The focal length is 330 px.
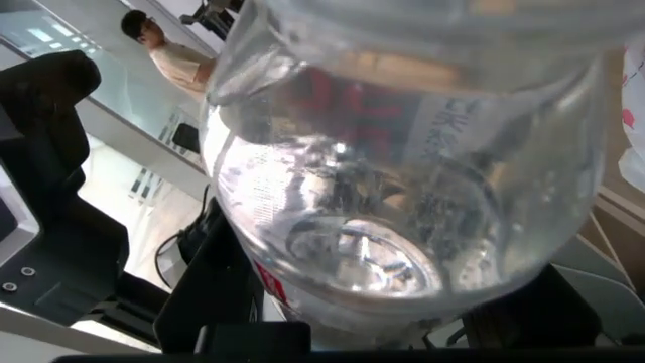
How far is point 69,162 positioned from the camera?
20.6 centimetres

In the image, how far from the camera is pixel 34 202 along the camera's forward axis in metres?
0.20

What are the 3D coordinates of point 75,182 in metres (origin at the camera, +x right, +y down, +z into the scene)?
(-0.168, 0.002, 0.223)

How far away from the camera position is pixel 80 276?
236 millimetres

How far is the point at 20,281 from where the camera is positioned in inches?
8.63

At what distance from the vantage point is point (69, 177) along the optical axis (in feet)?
0.69

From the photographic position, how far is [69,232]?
8.91 inches

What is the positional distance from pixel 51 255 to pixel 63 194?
0.04 metres

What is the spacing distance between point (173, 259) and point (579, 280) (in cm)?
118.8

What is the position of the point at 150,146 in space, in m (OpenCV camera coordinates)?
(-2.037, -0.388, 3.910)

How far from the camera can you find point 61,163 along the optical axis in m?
0.20

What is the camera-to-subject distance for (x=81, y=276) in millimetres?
236

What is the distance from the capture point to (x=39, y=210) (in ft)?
0.66

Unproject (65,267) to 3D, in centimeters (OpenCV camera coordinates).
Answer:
(-18.0, 6.2, 22.8)
